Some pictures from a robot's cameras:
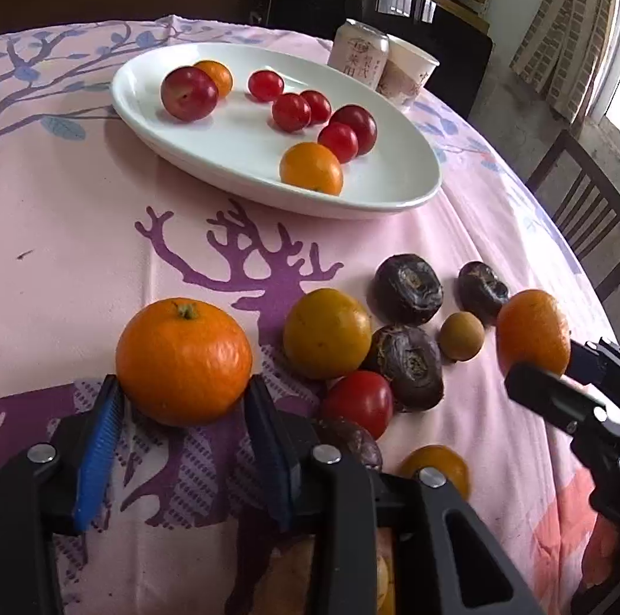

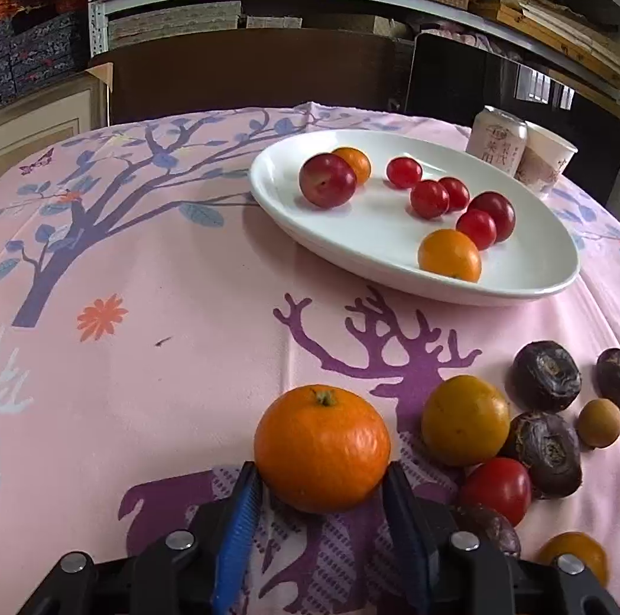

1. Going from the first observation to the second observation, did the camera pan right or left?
Left
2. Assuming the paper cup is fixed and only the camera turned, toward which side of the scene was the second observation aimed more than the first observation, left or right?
Left
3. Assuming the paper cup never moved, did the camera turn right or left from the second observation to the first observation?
Right
